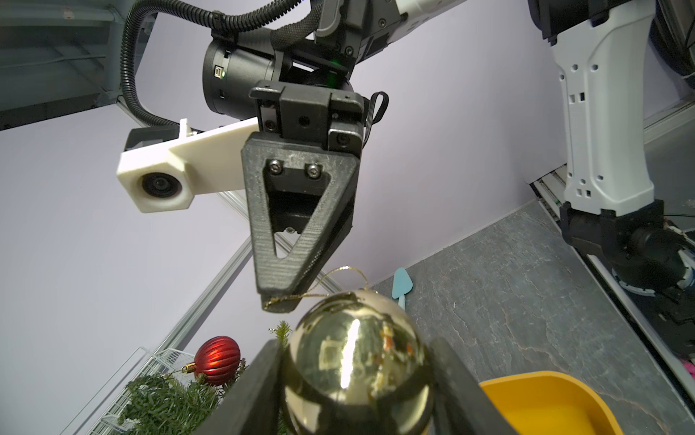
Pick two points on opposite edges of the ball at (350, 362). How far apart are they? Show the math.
Physical size ≈ 4.7 cm
Edges: (282, 362), (429, 362)
Size in the image = 429 − 282 = 147 px
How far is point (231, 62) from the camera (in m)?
0.181
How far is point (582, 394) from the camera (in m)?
0.272
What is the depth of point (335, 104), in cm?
13.2
